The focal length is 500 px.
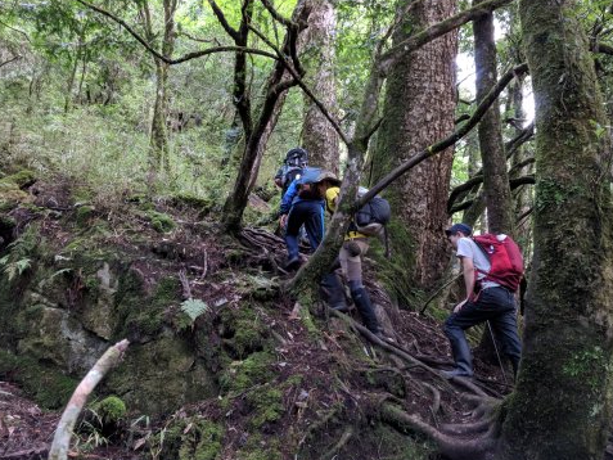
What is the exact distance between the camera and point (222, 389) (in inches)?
165

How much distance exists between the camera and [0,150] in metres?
7.09

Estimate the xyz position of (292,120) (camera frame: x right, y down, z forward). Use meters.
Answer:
(-0.36, -2.77, 12.45)

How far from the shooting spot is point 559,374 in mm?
3274

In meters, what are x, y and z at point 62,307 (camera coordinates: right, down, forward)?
(-2.45, 0.78, 5.03)

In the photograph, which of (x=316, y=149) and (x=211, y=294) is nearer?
(x=211, y=294)

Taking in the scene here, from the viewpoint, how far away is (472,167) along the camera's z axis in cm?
1361

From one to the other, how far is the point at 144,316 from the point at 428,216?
4.85 m

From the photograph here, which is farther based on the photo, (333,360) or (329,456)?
(333,360)

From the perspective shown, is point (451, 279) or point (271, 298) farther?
point (451, 279)

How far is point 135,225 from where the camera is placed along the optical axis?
5756 millimetres

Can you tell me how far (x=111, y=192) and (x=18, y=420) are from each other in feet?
9.28

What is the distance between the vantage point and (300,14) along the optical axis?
494 cm

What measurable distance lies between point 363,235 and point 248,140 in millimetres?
1767

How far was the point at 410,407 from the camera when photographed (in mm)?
4681

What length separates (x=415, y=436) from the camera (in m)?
4.26

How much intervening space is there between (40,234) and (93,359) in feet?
5.90

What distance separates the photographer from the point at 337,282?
5.95 m

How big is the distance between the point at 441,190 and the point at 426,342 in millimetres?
2650

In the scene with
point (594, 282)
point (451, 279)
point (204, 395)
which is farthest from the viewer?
point (451, 279)

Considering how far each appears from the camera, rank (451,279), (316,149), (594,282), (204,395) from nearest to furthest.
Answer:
(594,282) < (204,395) < (451,279) < (316,149)

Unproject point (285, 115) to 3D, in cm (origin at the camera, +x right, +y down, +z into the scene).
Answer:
(-51, -285, 1226)

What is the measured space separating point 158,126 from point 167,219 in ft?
11.6
